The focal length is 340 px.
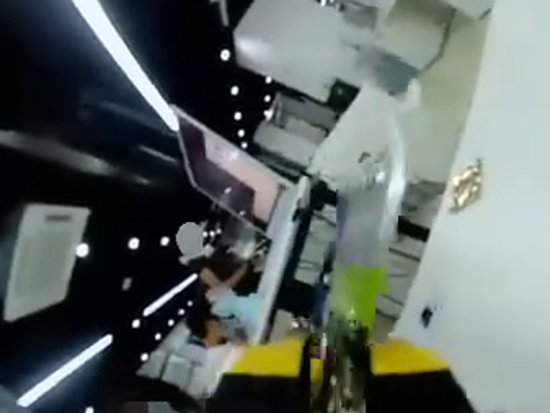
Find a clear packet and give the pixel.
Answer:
(361, 222)

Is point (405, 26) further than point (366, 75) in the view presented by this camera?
No

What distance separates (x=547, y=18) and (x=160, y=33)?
145.81 inches

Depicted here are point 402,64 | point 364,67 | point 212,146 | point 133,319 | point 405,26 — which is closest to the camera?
point 212,146

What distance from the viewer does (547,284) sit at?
0.631ft

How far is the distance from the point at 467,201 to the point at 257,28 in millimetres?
4530

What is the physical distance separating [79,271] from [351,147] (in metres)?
3.38

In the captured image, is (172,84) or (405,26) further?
(172,84)

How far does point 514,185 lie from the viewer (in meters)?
0.28

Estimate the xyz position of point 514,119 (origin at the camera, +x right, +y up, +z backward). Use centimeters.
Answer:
(27.2, 9.9, -31.2)

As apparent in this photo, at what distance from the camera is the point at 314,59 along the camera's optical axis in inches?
160.03

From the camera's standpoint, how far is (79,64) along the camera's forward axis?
2243 mm

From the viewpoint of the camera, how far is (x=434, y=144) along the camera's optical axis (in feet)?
6.10

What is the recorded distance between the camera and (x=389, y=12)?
9.060ft

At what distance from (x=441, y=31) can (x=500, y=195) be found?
11.396 ft

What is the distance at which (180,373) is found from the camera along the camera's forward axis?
5198 mm

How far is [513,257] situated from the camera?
247 mm

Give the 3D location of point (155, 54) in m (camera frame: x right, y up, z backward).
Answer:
(-1.368, 1.613, -3.335)
